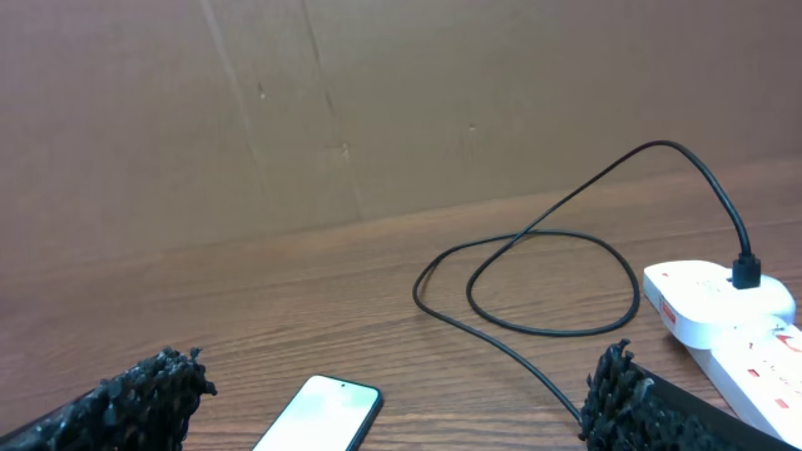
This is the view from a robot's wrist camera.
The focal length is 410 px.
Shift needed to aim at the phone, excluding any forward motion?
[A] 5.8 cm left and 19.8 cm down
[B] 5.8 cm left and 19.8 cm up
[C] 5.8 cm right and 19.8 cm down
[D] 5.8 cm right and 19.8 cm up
A

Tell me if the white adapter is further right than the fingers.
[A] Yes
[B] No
A

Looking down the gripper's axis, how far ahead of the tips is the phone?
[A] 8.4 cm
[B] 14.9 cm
B

